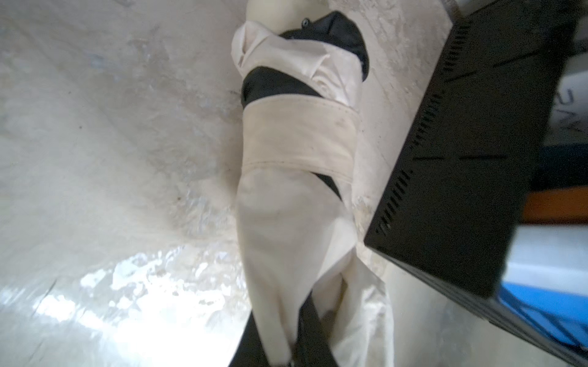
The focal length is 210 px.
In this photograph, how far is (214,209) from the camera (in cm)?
13.2

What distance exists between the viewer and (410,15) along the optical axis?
200mm

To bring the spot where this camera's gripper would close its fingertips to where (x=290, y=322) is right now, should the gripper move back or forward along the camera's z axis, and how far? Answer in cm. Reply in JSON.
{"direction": "back", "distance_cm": 3.4}

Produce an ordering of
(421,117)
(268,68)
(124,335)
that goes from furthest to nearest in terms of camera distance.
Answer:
(421,117) → (124,335) → (268,68)

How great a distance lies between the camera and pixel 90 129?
0.10m

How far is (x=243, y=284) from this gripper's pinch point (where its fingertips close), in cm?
5.8

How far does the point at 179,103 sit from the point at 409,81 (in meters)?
0.21

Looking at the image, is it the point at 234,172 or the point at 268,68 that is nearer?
the point at 268,68

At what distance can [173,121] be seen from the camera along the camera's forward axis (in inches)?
4.73

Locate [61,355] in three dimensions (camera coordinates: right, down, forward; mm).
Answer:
(-114, 85, 105)

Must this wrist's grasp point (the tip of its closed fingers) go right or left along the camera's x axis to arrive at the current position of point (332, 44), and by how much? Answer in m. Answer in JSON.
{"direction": "right", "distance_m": 0.023}

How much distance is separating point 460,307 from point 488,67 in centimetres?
26.6

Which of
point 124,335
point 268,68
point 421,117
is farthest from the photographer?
point 421,117

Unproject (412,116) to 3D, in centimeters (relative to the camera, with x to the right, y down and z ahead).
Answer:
(13.1, -5.9, 20.8)

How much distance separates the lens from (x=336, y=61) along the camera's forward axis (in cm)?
9.5

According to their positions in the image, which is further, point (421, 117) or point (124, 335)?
point (421, 117)

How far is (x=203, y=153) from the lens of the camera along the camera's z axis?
0.13 meters

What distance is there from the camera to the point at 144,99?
0.373 feet

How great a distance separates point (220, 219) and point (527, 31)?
0.26m

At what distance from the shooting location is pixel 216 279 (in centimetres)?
13.5

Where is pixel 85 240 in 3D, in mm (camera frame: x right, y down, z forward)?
(-103, 30, 107)

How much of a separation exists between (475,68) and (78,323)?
12.87 inches

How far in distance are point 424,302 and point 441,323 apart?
49 millimetres

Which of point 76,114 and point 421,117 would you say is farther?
point 421,117

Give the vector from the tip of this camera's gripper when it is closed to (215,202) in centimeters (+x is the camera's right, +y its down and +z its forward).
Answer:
(-4.4, -3.6, 3.7)

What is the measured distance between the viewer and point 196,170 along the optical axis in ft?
0.41

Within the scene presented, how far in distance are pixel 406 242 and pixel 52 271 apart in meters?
0.22
